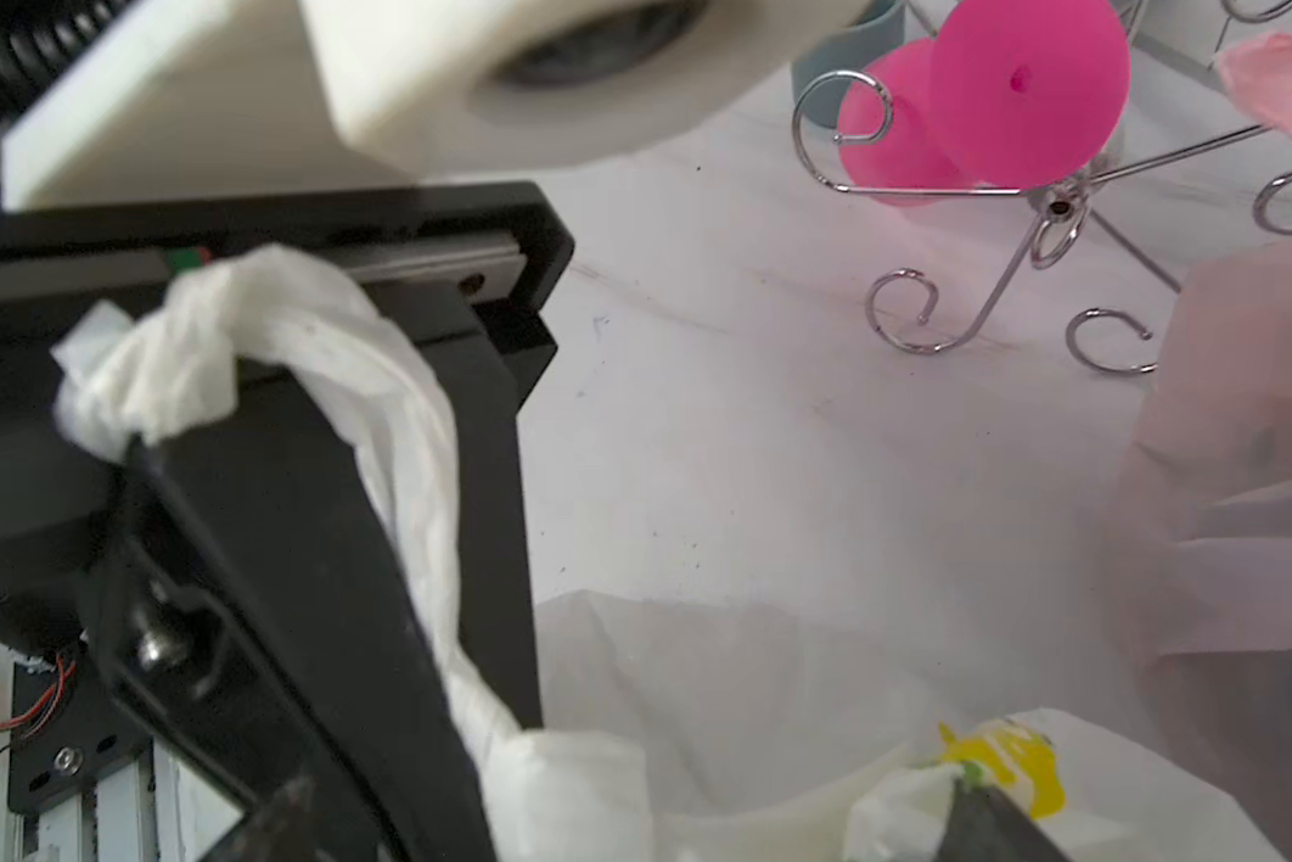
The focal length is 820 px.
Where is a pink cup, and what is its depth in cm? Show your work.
Position in the image: (1029, 72)
Endpoints: (930, 62), (1127, 95)
Apparent size = sqrt((1127 - 930)^2 + (95 - 62)^2) = 200 px
Real size ≈ 7.5 cm
Depth = focal length * real size / apparent size = 820 * 7.5 / 200 = 30.8 cm
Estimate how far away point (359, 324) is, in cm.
8.9
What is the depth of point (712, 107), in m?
0.070
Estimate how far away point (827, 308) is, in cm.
49.7
